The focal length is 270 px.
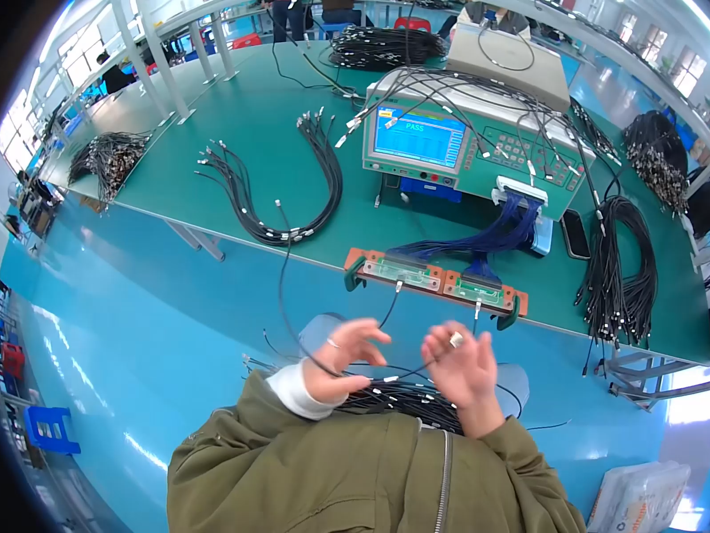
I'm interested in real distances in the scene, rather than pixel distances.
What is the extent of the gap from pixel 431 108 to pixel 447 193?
223mm

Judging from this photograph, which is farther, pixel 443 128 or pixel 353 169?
pixel 353 169

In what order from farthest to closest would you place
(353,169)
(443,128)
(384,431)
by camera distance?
1. (353,169)
2. (443,128)
3. (384,431)

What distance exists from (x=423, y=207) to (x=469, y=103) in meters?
0.25

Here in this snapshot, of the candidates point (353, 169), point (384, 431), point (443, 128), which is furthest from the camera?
point (353, 169)

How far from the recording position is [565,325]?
1.428 feet

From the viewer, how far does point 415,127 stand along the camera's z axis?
0.42 metres

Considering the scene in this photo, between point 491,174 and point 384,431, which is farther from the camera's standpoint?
point 491,174

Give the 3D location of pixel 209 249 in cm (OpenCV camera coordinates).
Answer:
(-79.1, -9.5, 131.3)

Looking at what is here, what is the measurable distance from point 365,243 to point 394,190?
154 mm

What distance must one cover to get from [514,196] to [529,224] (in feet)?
0.18

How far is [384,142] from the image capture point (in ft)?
1.52

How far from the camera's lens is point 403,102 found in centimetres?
38.2

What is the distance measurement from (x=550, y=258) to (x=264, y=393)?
610mm

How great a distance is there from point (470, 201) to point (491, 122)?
221mm

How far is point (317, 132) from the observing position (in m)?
0.70

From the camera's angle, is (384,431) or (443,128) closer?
(384,431)

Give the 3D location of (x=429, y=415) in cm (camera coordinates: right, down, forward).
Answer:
(13.5, 28.5, 44.9)

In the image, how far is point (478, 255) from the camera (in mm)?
503

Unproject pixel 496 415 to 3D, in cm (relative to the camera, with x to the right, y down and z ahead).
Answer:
(19.1, 21.1, 30.1)

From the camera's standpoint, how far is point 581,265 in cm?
48.0

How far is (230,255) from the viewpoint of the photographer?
1349 millimetres

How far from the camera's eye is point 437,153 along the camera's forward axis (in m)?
0.44
